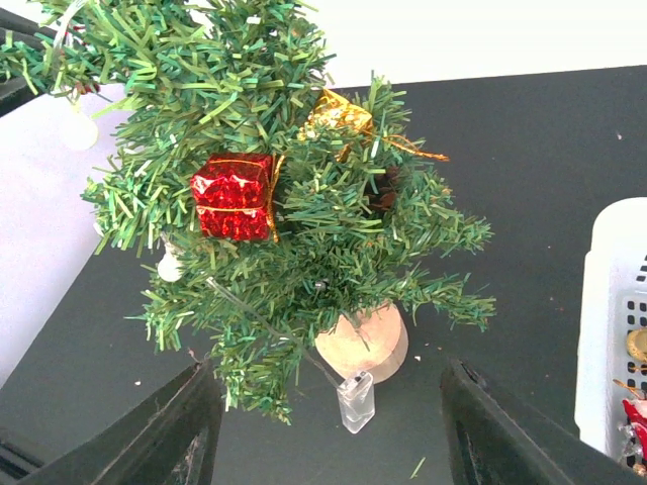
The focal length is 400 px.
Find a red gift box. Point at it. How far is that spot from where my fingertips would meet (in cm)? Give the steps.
Where the fingertips would meet: pixel (330, 381), depth ≈ 9.6 cm
Red gift box: pixel (235, 197), depth ≈ 17.8 cm
Forward = object depth − fingertip depth = 17.8 − 9.6 = 8.2 cm
Right of the fingertips ≈ -4.1 cm
Down from the fingertips ≈ -5.4 cm
Distance = √(forward² + right² + down²) = √(8.2² + (-4.1)² + (-5.4)²) = 10.6 cm
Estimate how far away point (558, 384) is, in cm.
37.0
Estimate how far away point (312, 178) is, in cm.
19.8
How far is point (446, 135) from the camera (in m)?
0.592
